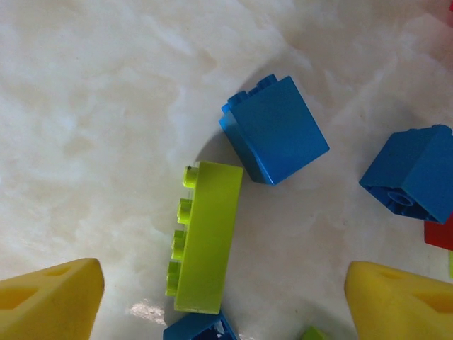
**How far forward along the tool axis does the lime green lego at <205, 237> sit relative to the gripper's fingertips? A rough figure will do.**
Around 2 cm

